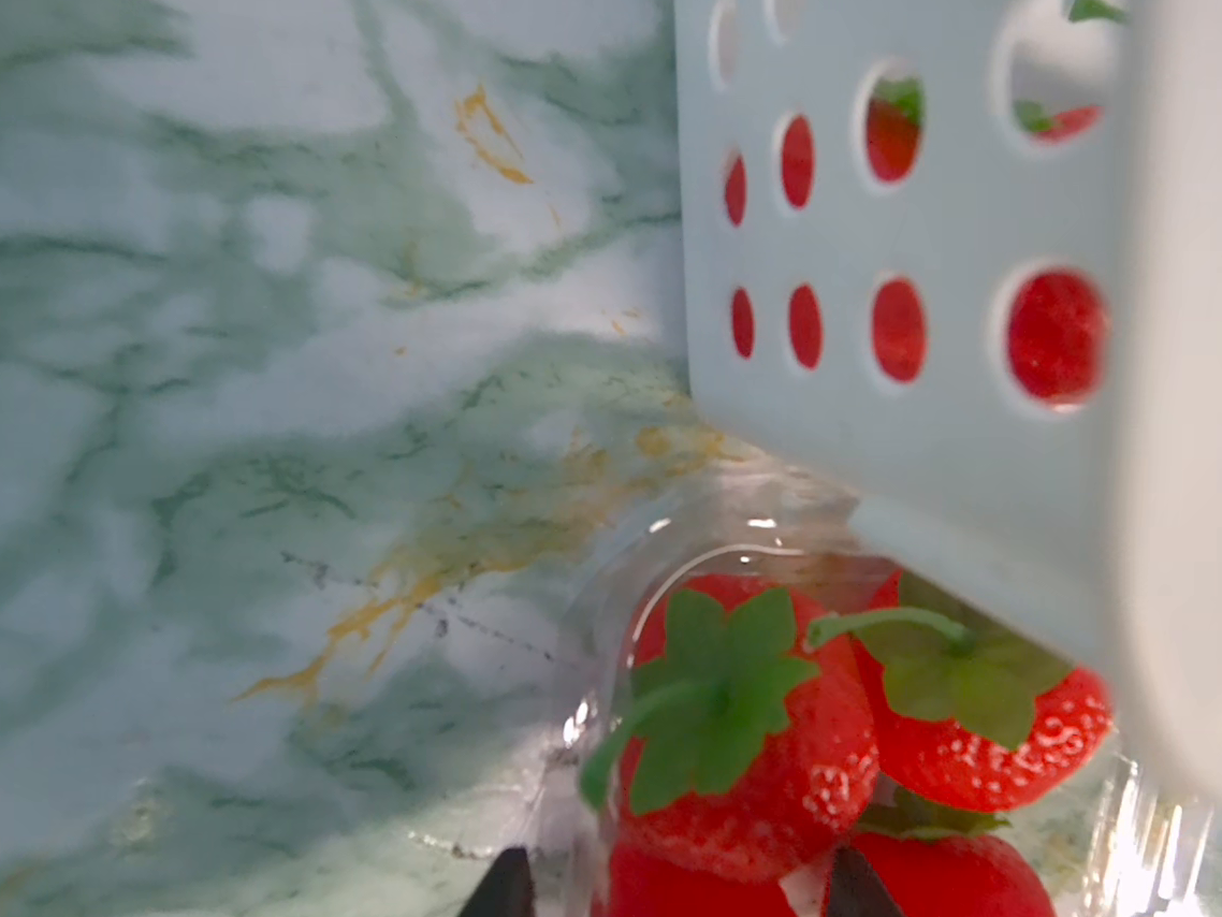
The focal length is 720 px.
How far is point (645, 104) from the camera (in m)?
0.102
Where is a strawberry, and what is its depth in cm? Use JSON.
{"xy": [743, 736], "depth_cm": 9.8}
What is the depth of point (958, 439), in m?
0.052
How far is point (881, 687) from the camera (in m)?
0.110
